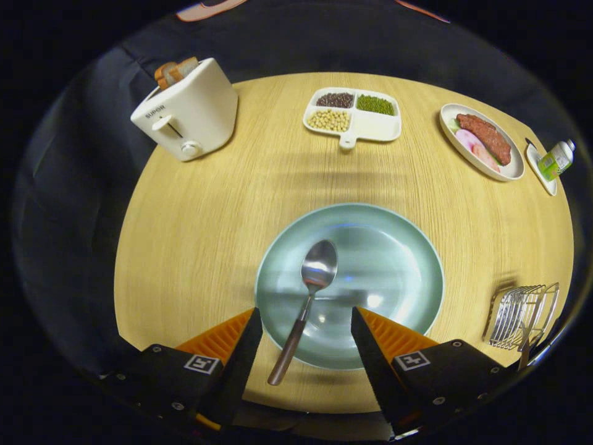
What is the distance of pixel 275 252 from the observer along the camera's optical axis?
0.220m

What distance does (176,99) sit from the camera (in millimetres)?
181

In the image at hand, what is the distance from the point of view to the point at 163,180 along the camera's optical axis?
33.4 centimetres

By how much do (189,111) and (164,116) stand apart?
0.039 metres

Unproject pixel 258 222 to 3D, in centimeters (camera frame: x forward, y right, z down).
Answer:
(26.3, -5.0, 0.0)

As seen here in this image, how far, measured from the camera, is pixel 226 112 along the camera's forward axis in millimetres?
294

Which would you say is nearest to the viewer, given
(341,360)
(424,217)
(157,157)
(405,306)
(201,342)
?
(201,342)

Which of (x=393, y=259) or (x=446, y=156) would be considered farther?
(x=446, y=156)

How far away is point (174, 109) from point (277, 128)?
0.184 meters

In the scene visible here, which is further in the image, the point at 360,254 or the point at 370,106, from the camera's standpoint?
the point at 370,106

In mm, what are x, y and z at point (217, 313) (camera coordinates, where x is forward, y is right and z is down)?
(232, -107, 138)

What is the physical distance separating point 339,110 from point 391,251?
27.3 cm

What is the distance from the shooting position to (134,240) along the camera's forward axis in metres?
0.303

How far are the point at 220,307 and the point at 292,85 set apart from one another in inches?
20.87

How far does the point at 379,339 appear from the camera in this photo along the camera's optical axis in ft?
0.292

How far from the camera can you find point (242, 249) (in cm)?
25.5

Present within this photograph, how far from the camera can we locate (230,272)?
24.7cm
